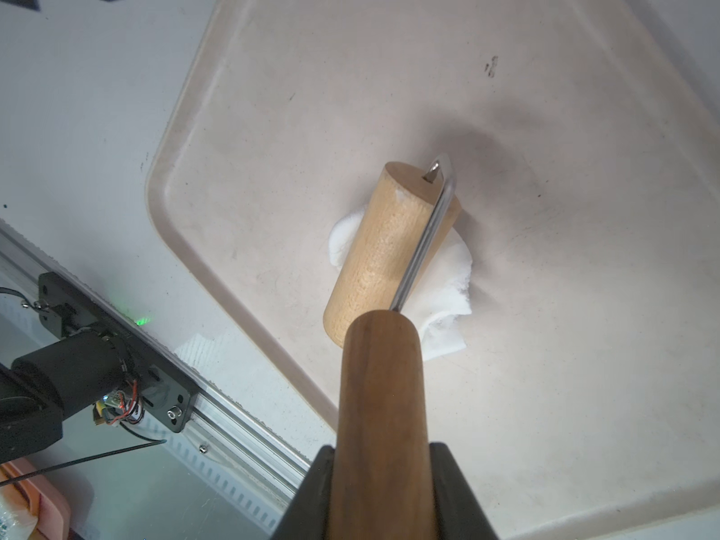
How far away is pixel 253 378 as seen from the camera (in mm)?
270

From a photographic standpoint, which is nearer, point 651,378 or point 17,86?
point 651,378

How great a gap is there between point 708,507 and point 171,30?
0.43m

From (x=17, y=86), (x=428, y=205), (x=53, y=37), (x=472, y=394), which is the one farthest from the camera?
(x=17, y=86)

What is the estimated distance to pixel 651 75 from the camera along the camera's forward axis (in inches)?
5.47

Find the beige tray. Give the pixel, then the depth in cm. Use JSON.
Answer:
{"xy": [566, 327], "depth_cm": 17.8}

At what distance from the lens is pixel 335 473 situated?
72mm

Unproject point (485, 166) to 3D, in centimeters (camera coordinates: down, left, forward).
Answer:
(-5.2, -6.8, 16.7)

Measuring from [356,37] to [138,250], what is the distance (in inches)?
9.55

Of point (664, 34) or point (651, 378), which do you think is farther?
point (651, 378)

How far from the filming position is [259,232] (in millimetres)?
220

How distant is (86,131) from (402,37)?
26.0 cm

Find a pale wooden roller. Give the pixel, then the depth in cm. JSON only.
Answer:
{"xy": [381, 253], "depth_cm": 14.1}

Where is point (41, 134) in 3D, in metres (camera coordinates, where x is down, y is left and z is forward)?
(-0.109, 0.278, 0.261)

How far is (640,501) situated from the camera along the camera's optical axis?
19.4cm

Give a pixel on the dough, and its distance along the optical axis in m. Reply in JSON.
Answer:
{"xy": [449, 280], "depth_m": 0.160}

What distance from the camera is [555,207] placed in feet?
0.54

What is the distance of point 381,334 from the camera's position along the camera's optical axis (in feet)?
0.31

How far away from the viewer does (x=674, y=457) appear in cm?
18.1

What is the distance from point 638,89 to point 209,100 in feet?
0.77
